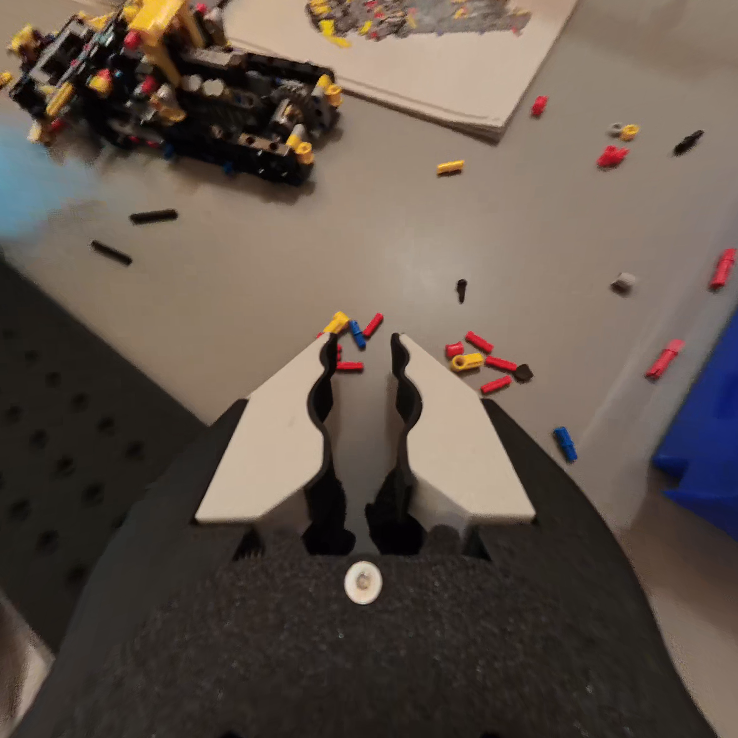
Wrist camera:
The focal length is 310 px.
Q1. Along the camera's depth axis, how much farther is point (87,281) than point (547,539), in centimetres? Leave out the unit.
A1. 14.4

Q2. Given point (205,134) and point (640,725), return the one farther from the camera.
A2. point (205,134)

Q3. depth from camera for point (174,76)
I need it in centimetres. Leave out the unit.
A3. 18.5

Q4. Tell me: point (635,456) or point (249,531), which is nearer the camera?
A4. point (249,531)

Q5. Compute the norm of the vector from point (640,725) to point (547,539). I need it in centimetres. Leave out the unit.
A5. 2.4

